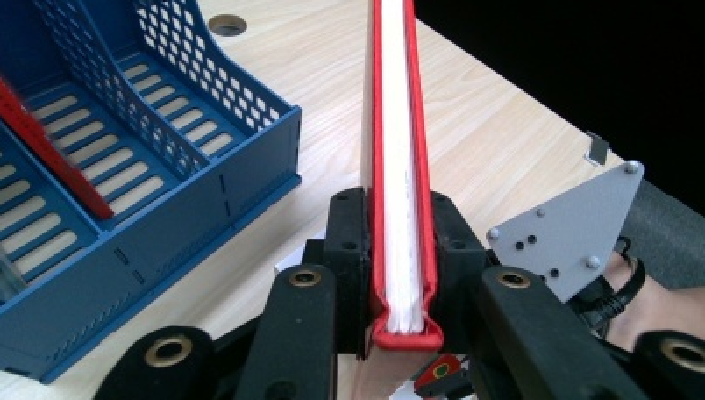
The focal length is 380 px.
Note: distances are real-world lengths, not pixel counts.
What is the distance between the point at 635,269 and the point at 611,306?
3.3cm

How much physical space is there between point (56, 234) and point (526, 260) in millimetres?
356

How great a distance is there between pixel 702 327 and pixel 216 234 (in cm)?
36.3

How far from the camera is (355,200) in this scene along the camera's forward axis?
111mm

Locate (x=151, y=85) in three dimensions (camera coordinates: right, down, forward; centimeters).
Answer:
(-22.0, -12.6, 41.8)

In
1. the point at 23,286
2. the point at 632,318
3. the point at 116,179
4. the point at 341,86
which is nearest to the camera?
the point at 632,318

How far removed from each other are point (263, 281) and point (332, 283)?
26.6 centimetres

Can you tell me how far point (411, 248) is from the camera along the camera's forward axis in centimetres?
8.1

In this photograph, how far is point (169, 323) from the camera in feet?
0.96

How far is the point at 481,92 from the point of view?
0.51m

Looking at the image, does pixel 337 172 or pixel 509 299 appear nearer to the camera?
pixel 509 299

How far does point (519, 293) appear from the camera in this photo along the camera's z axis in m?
0.07

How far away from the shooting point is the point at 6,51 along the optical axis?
0.35m

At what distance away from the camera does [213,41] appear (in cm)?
33.5

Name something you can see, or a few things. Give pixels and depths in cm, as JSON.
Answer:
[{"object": "blue file rack", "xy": [142, 157], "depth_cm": 36.6}, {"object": "red picture book", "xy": [397, 167], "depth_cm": 9.1}]

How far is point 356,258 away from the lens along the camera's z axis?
0.08 metres

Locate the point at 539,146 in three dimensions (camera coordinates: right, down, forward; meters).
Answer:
(0.231, -0.066, 0.467)

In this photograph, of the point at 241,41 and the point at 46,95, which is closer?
the point at 46,95
